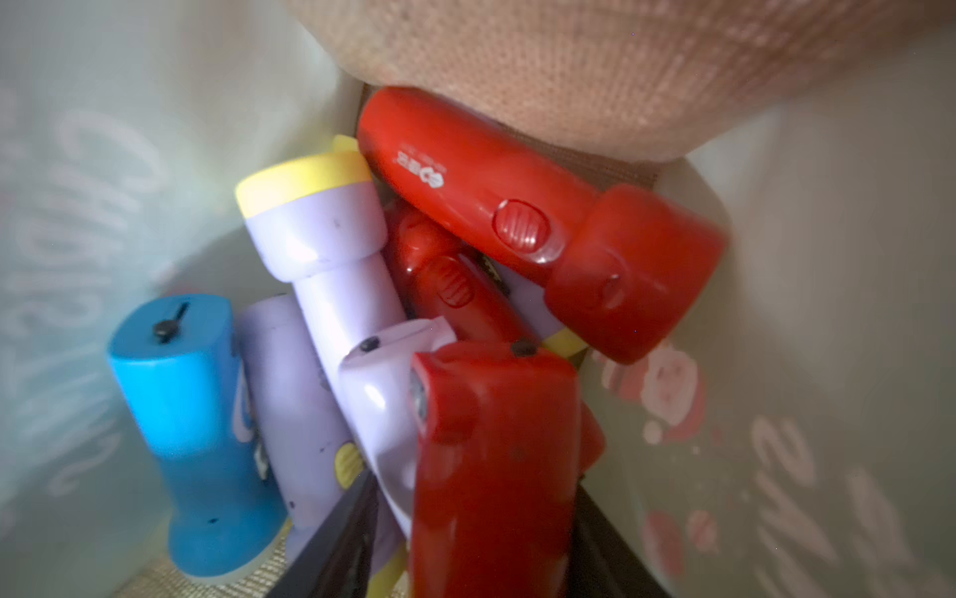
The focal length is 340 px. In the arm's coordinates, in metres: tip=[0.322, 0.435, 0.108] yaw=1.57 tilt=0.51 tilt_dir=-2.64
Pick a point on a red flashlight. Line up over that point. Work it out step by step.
Red flashlight: pixel (492, 466)
Where the gripper would land: (466, 489)
Gap right in the image ~ 0.012 m
Gap up in the image ~ 0.020 m
Image right, in the arm's axes = (cos(yaw), sin(yaw)) = (cos(1.57), sin(1.57)) = (0.001, 1.000)
Image up, in the arm's axes = (-sin(yaw), cos(yaw)) = (-1.000, 0.001)
Move = gap right * image right + gap up * image up = 0.012 * (0.001, 1.000) + 0.020 * (-1.000, 0.001) = (-0.020, 0.012) m
New position = tip + move = (0.322, 0.435) + (-0.020, 0.012) = (0.302, 0.447) m
Distance to move = sqrt((-0.020)**2 + 0.012**2) = 0.023 m
Lined up before the move (within 0.02 m)? 0.023 >= 0.02, so no
